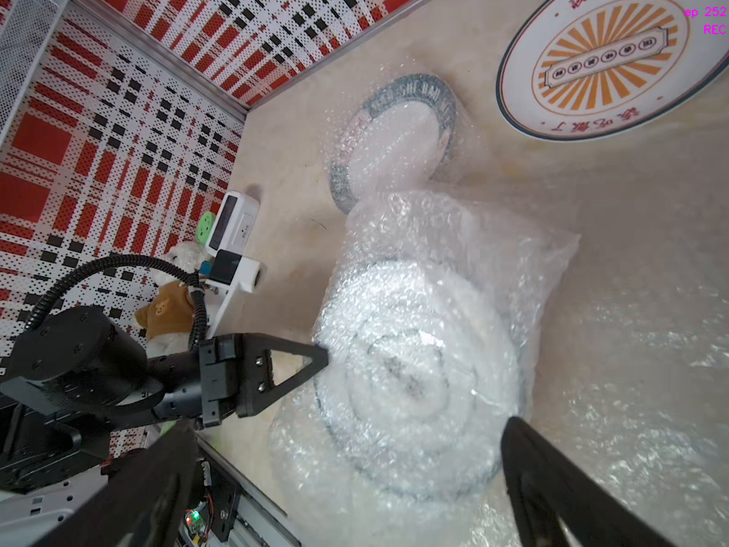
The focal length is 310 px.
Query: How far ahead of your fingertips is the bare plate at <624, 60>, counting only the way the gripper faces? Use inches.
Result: ~10.5 inches.
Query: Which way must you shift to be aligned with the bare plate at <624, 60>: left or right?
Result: Right.
